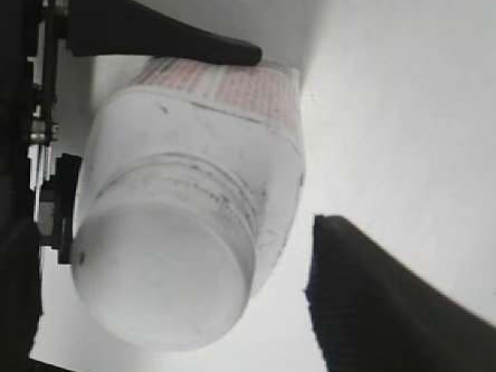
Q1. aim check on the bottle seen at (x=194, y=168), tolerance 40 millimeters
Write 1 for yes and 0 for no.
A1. 1

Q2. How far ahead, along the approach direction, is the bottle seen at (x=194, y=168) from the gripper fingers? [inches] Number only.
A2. 0.4

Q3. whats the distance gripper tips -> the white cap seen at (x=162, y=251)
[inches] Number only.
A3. 0.3

